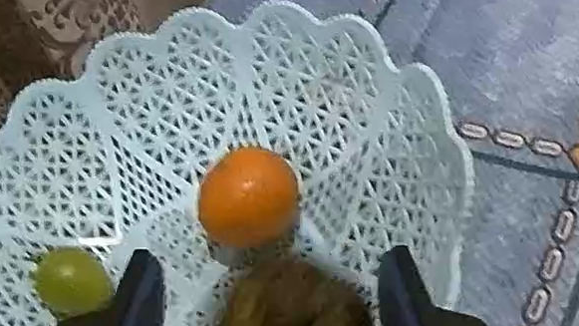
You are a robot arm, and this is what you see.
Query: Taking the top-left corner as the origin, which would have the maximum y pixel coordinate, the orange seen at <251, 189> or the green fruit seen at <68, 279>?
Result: The green fruit
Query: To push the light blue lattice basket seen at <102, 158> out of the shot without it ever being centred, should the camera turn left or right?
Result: Right
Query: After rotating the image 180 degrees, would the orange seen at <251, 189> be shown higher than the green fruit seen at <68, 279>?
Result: No
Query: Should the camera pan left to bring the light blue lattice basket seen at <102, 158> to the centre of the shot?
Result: Yes
